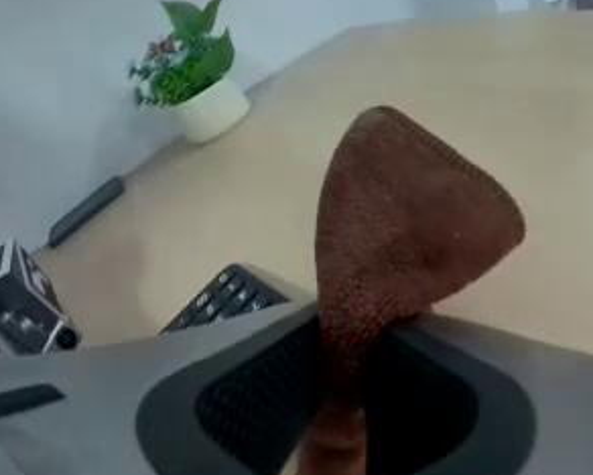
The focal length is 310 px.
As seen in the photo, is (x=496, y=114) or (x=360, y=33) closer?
(x=496, y=114)

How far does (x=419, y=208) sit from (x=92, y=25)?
0.615 m

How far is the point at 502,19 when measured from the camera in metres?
0.358

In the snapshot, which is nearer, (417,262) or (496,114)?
(417,262)

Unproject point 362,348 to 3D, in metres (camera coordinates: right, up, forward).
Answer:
(0.020, -0.036, 0.098)

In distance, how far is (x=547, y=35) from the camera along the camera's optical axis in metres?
0.276

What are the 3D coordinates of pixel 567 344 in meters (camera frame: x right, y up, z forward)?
(0.129, -0.063, 0.120)

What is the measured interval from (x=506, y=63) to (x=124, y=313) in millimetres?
510

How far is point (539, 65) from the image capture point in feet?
0.812

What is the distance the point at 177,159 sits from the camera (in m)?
0.492

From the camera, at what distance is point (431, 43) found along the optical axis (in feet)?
1.315

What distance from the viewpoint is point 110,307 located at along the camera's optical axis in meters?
0.308

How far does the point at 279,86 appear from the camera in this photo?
1.783 feet

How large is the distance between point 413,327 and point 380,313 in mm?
11

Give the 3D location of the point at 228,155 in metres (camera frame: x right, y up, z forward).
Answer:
(-0.098, 0.112, 0.422)

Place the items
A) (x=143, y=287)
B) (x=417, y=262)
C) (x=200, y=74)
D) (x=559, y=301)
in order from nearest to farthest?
(x=417, y=262)
(x=559, y=301)
(x=143, y=287)
(x=200, y=74)

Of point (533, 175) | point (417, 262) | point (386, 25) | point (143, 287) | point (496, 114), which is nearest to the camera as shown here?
point (417, 262)

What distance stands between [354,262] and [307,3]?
75.3cm

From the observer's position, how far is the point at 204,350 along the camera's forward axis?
83mm

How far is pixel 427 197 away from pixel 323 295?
0.154 feet

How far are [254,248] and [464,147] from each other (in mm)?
205

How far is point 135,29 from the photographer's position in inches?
17.59

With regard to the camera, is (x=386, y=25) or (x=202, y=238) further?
(x=386, y=25)
